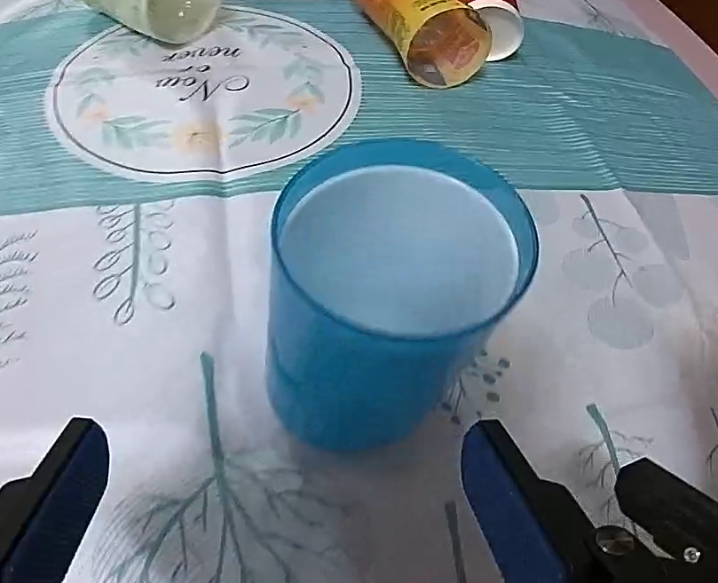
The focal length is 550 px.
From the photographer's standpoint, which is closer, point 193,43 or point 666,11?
point 193,43

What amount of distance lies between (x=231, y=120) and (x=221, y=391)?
0.167 m

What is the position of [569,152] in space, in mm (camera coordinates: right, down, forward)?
(142, -91, 338)

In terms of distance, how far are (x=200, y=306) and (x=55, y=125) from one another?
161 millimetres

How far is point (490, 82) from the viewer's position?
36.8 cm

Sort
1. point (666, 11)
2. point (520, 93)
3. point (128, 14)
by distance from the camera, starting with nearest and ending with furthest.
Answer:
point (128, 14) < point (520, 93) < point (666, 11)

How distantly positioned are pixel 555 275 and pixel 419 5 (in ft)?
0.606

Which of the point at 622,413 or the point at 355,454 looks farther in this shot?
the point at 622,413

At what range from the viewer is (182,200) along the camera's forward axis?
257 mm

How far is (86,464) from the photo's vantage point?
0.096 m

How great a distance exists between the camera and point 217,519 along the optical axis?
17.7cm

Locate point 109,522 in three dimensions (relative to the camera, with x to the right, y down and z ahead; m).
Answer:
(-0.086, 0.084, 0.168)

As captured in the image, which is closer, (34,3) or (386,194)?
(386,194)

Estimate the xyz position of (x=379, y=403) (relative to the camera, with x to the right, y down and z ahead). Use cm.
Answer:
(0.6, 3.1, 15.1)

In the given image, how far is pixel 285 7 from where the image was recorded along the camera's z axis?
1.277 feet

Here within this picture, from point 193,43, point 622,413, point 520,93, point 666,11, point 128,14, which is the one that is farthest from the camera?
point 666,11

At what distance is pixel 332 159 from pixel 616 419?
17.8 centimetres

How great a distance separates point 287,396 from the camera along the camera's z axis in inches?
6.75

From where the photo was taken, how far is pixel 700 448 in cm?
22.7

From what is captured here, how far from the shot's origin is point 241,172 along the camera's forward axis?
0.275m

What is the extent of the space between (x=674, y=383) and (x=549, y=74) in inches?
10.40

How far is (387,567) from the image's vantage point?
7.04 inches

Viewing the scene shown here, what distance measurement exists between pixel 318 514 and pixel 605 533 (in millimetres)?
127
